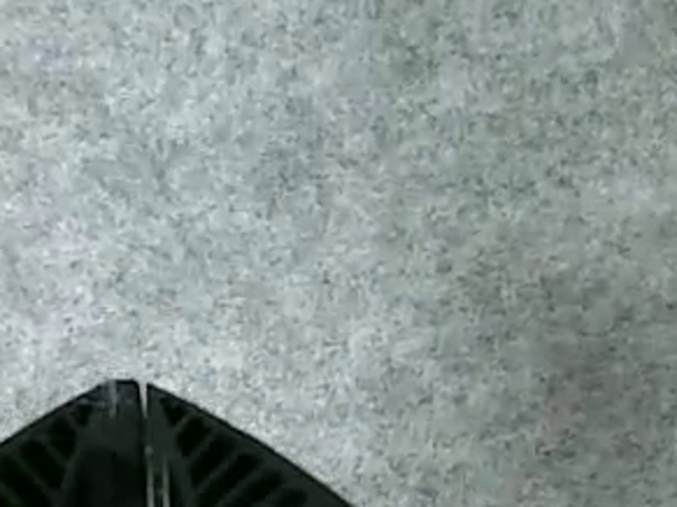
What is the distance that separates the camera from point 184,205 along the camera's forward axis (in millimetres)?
223

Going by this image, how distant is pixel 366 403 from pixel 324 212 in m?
0.045

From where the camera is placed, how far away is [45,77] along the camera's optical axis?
0.211m

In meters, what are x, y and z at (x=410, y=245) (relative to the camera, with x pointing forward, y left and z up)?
(0.232, -0.015, 0.002)

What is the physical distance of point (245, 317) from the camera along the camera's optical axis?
0.762 ft

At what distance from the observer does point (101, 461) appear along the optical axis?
117mm

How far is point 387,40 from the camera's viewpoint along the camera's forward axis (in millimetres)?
218

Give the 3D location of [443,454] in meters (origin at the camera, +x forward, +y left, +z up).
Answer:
(0.247, -0.023, -0.046)

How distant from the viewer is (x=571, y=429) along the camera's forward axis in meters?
0.250

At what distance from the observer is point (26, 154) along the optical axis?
0.707ft

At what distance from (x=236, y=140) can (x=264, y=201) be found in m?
0.014

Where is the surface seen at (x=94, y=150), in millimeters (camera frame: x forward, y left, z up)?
(217, 51, 22)

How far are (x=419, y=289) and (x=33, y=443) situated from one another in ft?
0.428

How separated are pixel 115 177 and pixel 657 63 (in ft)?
0.369

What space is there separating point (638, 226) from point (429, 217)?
0.144ft

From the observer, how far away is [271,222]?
0.743ft

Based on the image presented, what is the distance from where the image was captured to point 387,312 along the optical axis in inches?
9.29

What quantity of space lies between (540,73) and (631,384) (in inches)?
2.90
